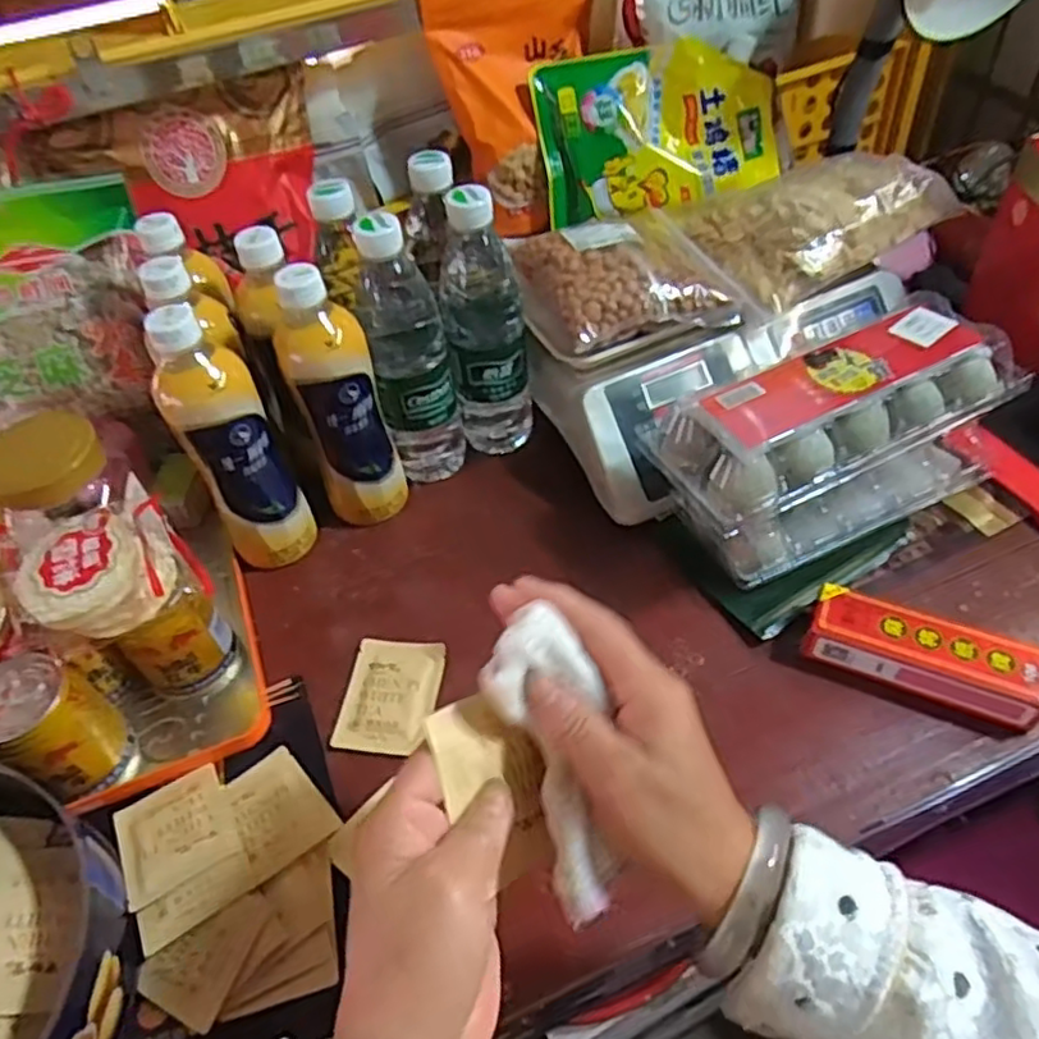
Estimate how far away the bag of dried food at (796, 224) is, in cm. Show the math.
Endpoints: (724, 280), (938, 174)
Real size ≈ 18.9 cm
Size in pixels = √((938 - 724)² + (280 - 174)²) = 239 px
Focal length ≈ 770 px
Depth = focal length · real size / size in pixels = 770 · 18.9 / 239 = 60.9 cm
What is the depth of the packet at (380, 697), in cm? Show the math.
Endpoints: (408, 642), (373, 754)
Real size ≈ 7.8 cm
Size in pixels = √((408 - 373)² + (754 - 642)²) = 117 px
Depth = focal length · real size / size in pixels = 770 · 7.8 / 117 = 51.3 cm
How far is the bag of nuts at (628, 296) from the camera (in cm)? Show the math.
Endpoints: (524, 318), (721, 274)
Real size ≈ 15.4 cm
Size in pixels = √((721 - 524)² + (318 - 274)²) = 202 px
Depth = focal length · real size / size in pixels = 770 · 15.4 / 202 = 58.7 cm
